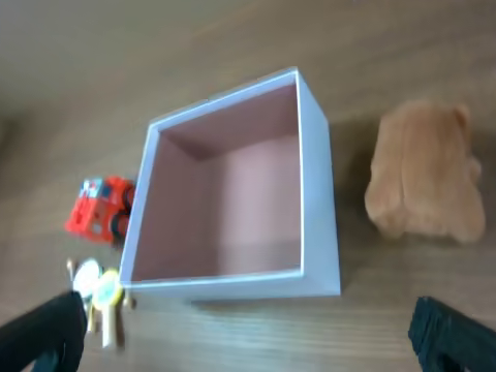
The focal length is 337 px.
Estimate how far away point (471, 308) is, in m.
0.246
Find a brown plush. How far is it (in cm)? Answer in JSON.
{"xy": [423, 171], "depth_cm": 22.6}
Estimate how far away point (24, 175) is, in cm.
76.3
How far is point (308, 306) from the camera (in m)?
0.309
